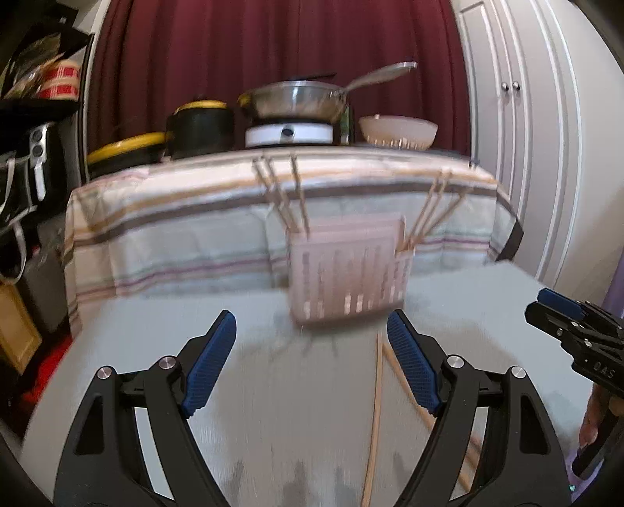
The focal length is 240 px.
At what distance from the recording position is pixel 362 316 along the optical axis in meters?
0.342

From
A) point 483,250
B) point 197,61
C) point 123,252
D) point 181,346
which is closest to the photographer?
point 181,346

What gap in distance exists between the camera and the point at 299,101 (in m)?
0.493

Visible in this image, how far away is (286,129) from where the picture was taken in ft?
1.687

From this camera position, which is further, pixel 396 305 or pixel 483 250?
pixel 483 250

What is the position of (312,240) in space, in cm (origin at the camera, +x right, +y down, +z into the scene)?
(0.1, -1.4, 27.8)

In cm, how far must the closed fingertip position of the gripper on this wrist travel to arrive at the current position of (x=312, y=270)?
16.5

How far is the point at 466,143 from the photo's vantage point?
0.825m

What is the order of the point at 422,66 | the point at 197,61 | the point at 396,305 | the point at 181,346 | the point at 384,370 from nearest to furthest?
1. the point at 384,370
2. the point at 181,346
3. the point at 396,305
4. the point at 197,61
5. the point at 422,66

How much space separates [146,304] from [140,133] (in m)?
0.831

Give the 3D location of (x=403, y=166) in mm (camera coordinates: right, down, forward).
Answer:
(205, -193, 489)

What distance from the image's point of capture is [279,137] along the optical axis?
52.5 cm

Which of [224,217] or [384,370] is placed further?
[224,217]

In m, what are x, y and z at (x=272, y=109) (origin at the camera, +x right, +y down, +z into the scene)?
(-0.096, -0.352, 0.510)

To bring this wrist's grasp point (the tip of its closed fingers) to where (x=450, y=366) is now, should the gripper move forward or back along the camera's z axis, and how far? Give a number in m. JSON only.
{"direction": "back", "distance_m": 0.064}

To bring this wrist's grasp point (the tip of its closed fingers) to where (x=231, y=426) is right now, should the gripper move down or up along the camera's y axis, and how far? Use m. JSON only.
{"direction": "down", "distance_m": 0.144}

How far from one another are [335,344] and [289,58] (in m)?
1.033

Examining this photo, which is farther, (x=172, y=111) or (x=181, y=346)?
(x=172, y=111)

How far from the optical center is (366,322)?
343 millimetres

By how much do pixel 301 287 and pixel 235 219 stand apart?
0.242 metres

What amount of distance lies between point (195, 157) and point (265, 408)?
1.802ft

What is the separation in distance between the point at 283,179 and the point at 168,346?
0.362 meters

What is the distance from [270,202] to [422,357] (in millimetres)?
428

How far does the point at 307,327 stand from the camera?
1.097ft

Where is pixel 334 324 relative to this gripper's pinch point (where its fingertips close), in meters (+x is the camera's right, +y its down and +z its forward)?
(0.032, 0.069, 0.206)

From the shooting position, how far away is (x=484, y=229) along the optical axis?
524 millimetres

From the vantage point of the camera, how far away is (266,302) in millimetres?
392
